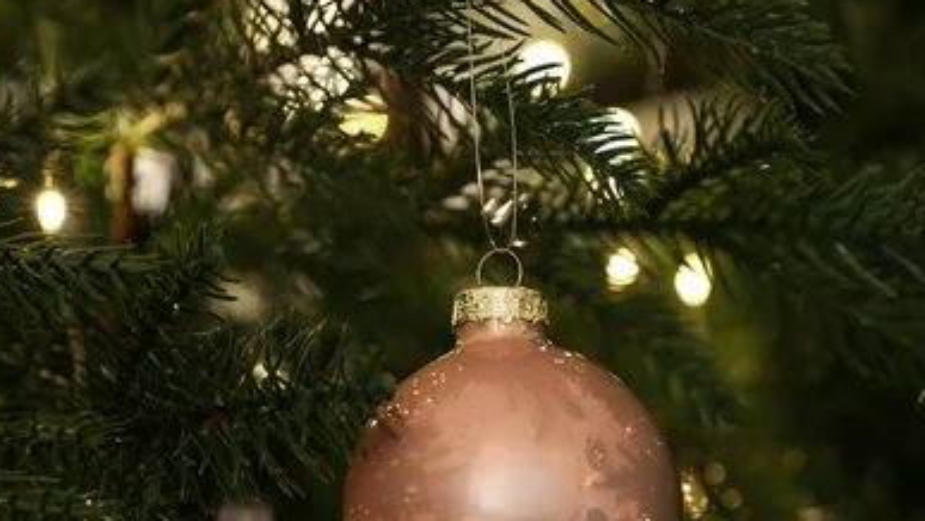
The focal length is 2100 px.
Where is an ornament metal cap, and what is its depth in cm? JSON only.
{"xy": [500, 304], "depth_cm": 40.6}
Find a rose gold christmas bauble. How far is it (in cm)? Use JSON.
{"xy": [512, 503], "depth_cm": 37.4}
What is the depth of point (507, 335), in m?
0.405
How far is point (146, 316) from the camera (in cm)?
37.4
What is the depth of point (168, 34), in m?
0.442
